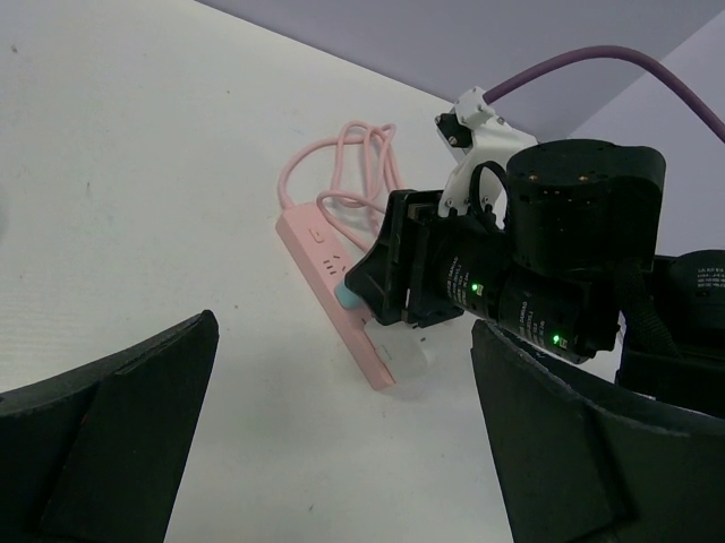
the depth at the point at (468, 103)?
It's roughly 28.1 cm from the lens.
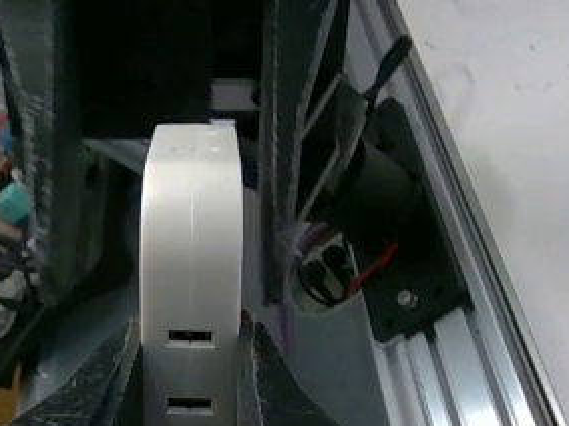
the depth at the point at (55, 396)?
It's roughly 10.0 cm from the lens.
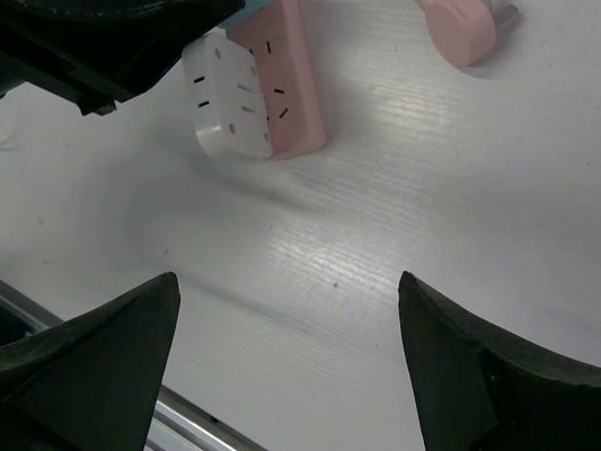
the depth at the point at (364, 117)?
It's roughly 27.2 cm from the lens.
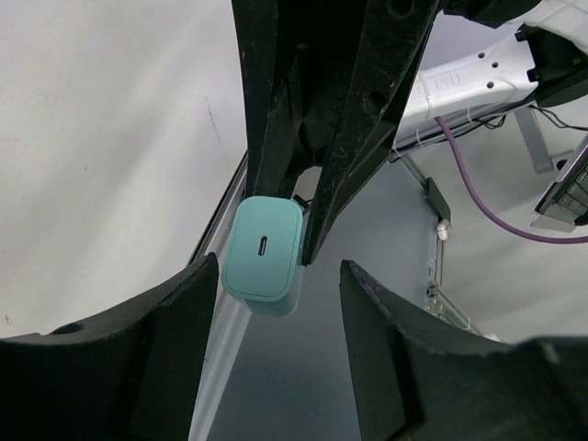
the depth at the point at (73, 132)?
It's roughly 34.6 cm from the lens.
